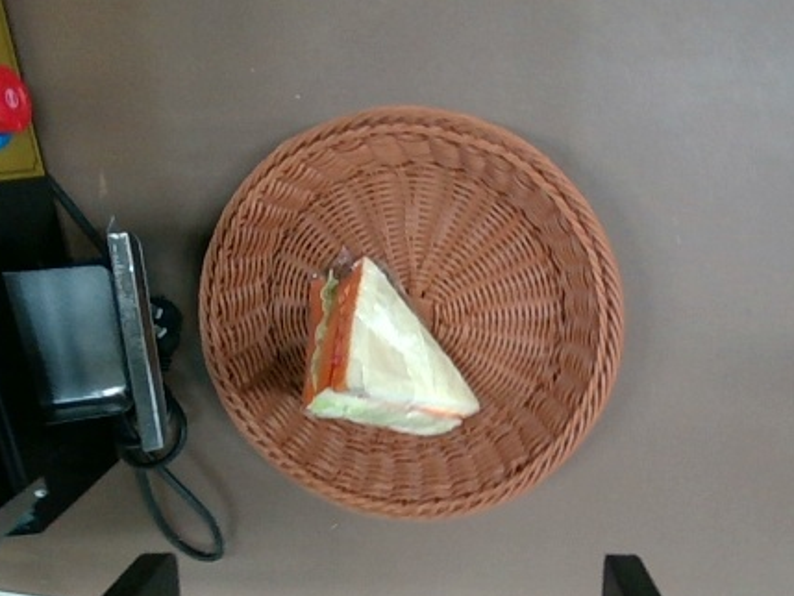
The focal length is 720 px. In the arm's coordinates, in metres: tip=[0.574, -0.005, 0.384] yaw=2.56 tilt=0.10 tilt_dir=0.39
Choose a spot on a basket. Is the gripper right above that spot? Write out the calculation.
Basket: pixel (411, 313)
Spot straight below the gripper: (459, 280)
Error right in the image ≈ -0.033 m
Error up in the image ≈ -0.019 m
Image right, in the arm's axes = (cos(yaw), sin(yaw)) = (cos(2.56), sin(2.56)) = (-0.836, 0.549)
Image up, in the arm's axes = (-sin(yaw), cos(yaw)) = (-0.549, -0.836)
Move = error right · image right + error up · image up = -0.033 · (-0.836, 0.549) + (-0.019) · (-0.549, -0.836) = (0.038, -0.002) m
New position = tip + move = (0.574, -0.005) + (0.038, -0.002) = (0.612, -0.007) m
Distance to move = √(0.038² + (-0.002)²) = 0.038 m
Lined up (within 0.02 m)? 0.038 ≥ 0.02, so no
